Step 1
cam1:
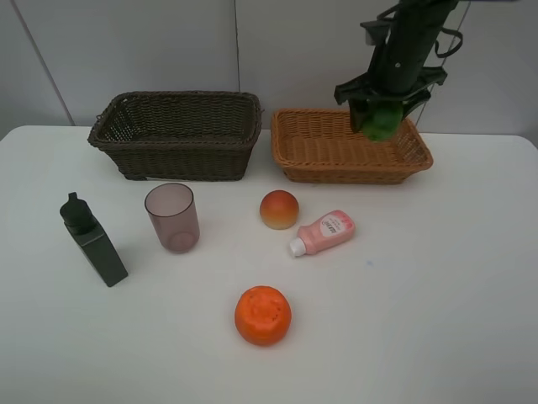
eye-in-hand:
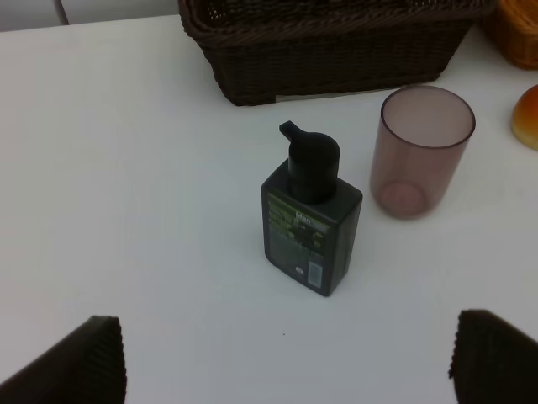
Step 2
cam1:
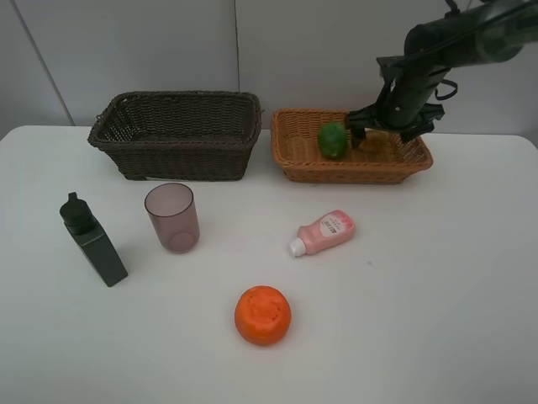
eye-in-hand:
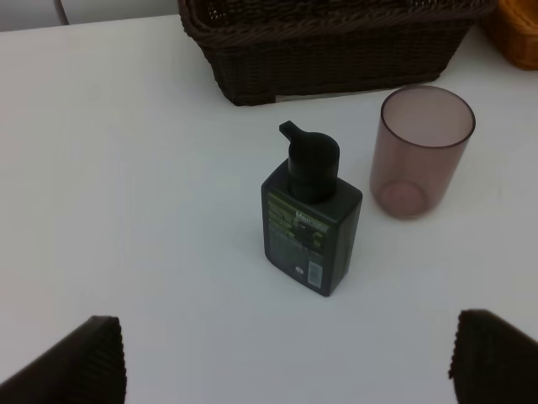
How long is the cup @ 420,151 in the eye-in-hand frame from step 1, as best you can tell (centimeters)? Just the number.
11.1

